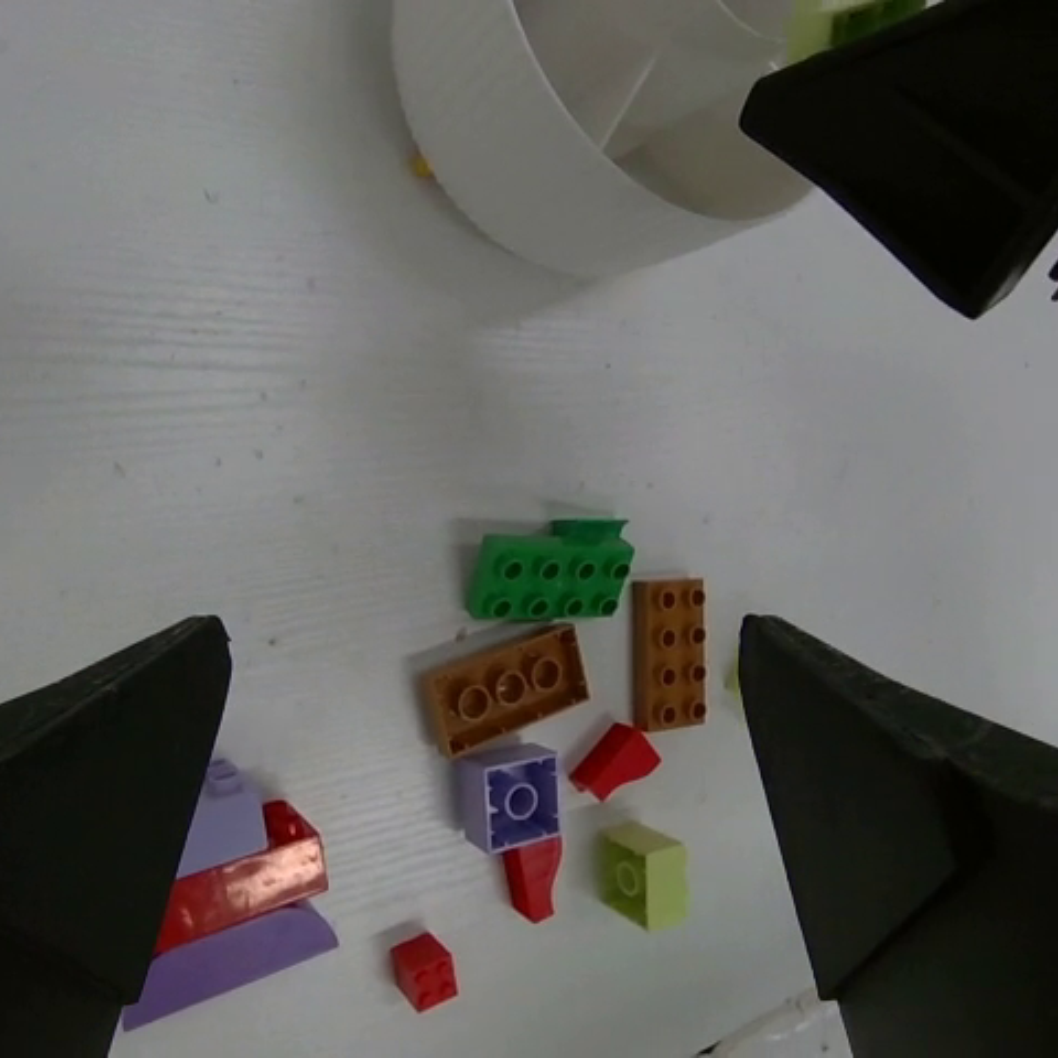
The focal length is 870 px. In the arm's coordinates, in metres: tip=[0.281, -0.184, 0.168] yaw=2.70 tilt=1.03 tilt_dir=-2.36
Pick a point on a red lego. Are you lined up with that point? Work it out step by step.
Red lego: at (424, 968)
Spot straight below the gripper: (261, 610)
Gap right in the image ~ 0.054 m
Gap up in the image ~ -0.127 m
Image right, in the arm's axes = (cos(yaw), sin(yaw)) = (cos(2.70), sin(2.70)) = (-0.904, 0.427)
Image up, in the arm's axes = (-sin(yaw), cos(yaw)) = (-0.427, -0.904)
Move = gap right * image right + gap up * image up = 0.054 * (-0.904, 0.427) + (-0.127) * (-0.427, -0.904) = (0.005, 0.138) m
New position = tip + move = (0.281, -0.184) + (0.005, 0.138) = (0.286, -0.046) m
Length of the move = sqrt(0.005**2 + 0.138**2) = 0.138 m
Lined up (within 0.02 m)? 0.138 >= 0.02, so no
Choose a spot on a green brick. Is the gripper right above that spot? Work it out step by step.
Green brick: at (640, 860)
Spot straight below the gripper: (261, 610)
Gap right in the image ~ 0.143 m
Gap up in the image ~ -0.102 m
Image right, in the arm's axes = (cos(yaw), sin(yaw)) = (cos(2.70), sin(2.70)) = (-0.904, 0.427)
Image up, in the arm's axes = (-sin(yaw), cos(yaw)) = (-0.427, -0.904)
Move = gap right * image right + gap up * image up = 0.143 * (-0.904, 0.427) + (-0.102) * (-0.427, -0.904) = (-0.086, 0.153) m
New position = tip + move = (0.281, -0.184) + (-0.086, 0.153) = (0.195, -0.031) m
Length of the move = sqrt((-0.086)**2 + 0.153**2) = 0.176 m
Lined up (within 0.02 m)? 0.176 >= 0.02, so no
